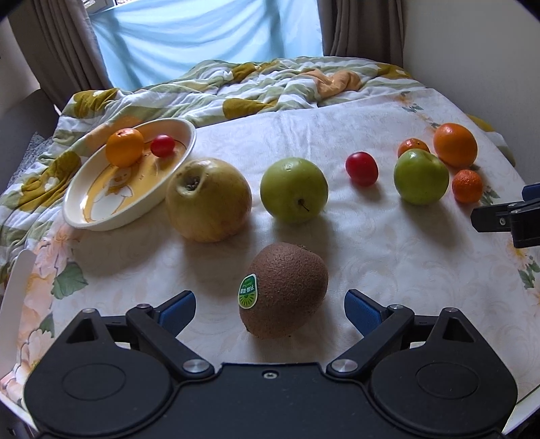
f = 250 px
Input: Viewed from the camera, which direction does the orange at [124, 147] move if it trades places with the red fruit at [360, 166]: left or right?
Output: right
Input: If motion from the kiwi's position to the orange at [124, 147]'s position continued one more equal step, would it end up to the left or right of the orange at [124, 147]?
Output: left
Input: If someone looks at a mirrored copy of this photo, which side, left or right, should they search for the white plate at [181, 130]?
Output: right
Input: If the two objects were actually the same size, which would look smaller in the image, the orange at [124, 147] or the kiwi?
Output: the orange
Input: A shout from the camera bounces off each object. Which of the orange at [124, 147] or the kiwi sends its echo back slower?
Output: the orange
